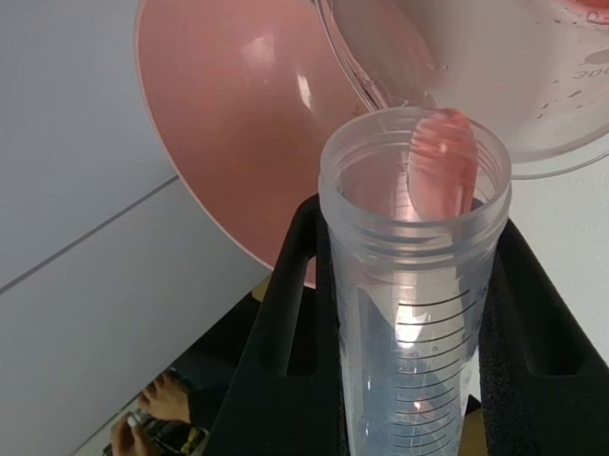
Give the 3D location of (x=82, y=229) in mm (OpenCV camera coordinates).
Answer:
(-158, 1, 404)

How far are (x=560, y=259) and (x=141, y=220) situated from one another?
0.33 metres

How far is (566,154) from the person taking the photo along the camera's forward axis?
105 millimetres

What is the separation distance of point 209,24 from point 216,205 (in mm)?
90

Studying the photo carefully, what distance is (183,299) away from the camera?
0.64 metres

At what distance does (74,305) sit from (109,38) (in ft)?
0.77

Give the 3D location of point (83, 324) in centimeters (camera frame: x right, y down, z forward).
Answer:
(-19.1, 8.4, 49.1)

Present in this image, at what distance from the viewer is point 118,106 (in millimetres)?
358

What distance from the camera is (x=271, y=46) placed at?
0.26m

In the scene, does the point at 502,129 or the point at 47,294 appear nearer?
the point at 502,129

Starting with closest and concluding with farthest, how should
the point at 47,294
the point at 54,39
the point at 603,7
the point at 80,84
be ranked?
1. the point at 603,7
2. the point at 54,39
3. the point at 80,84
4. the point at 47,294

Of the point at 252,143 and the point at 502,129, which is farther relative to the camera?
the point at 252,143

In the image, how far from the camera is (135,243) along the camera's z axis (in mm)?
476

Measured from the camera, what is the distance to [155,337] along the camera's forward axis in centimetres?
64.6

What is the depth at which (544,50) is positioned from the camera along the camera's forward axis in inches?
7.92

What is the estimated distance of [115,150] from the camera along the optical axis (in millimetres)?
380

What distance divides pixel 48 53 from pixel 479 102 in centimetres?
22.1

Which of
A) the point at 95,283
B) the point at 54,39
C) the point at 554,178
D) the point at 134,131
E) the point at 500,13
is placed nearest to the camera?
the point at 500,13

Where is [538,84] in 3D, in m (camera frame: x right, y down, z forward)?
(0.095, -0.059, 0.211)

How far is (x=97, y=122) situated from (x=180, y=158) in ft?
0.33

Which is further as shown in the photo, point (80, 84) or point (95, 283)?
point (95, 283)

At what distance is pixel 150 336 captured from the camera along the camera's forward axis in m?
0.63

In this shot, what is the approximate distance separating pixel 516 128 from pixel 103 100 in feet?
0.81
